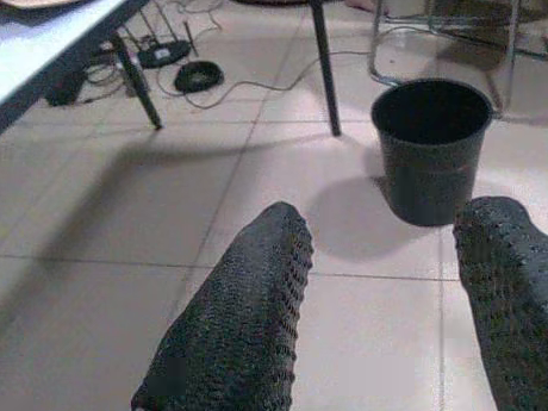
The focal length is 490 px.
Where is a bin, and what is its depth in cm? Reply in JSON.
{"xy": [430, 148], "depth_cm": 86.9}
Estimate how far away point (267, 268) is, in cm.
7.2
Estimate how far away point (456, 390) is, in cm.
80.6
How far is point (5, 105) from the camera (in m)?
0.328
